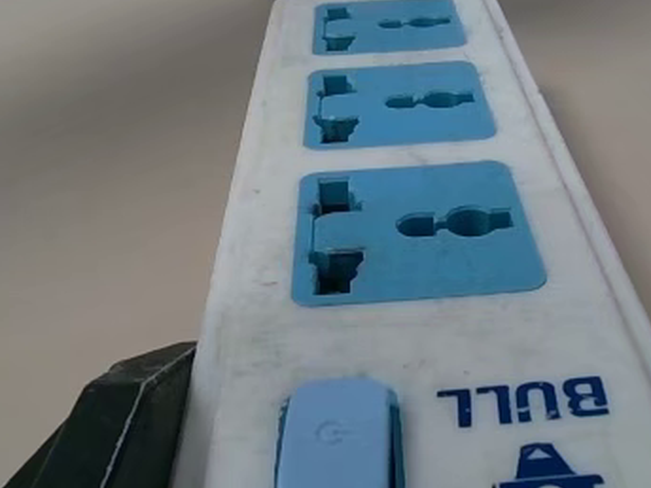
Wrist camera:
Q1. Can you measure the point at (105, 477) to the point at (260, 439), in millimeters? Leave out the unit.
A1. 16

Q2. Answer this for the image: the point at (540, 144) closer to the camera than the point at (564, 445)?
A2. no

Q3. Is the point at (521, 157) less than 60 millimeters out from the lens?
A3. no

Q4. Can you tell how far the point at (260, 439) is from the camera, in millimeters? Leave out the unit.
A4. 74

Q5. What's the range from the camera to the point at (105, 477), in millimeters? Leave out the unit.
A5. 64

